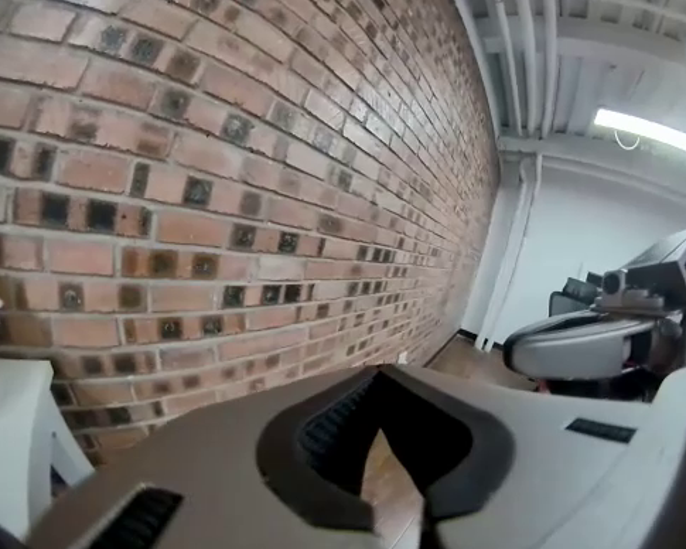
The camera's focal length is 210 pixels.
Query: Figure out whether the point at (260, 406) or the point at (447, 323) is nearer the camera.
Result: point at (260, 406)
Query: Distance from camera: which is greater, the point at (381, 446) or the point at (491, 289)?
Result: point at (491, 289)
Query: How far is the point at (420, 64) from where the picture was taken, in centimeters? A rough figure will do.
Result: 52
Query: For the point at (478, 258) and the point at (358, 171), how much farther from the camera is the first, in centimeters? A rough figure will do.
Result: 175
